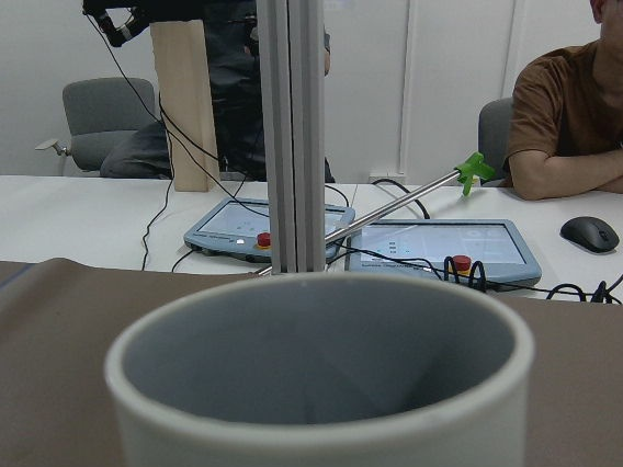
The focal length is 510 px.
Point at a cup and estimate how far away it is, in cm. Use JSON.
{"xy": [298, 399], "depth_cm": 14.6}
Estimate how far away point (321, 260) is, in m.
0.601
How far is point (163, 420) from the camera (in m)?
0.084
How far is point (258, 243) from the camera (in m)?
0.927
